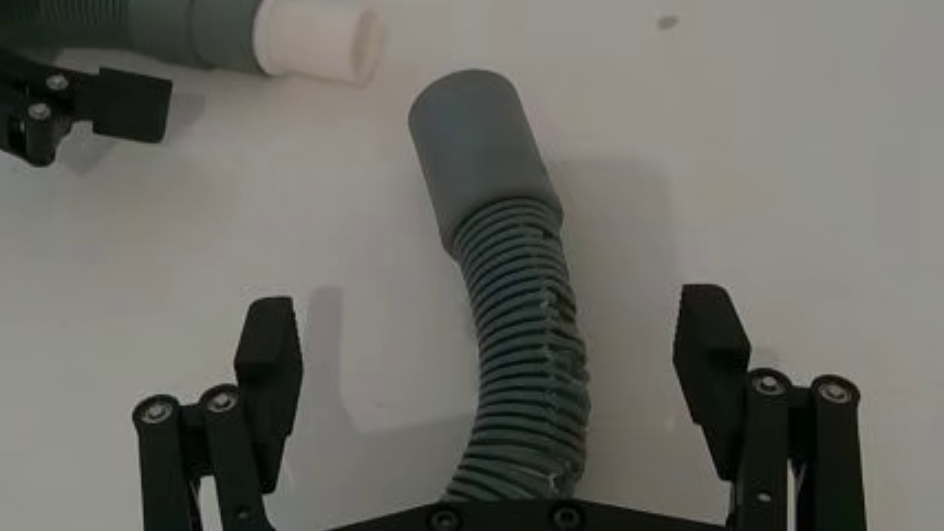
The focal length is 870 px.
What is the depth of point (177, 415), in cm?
14.8
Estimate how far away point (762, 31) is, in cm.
21.8
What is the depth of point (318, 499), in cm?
17.8
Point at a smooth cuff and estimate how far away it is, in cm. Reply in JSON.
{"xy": [475, 142], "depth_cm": 17.8}
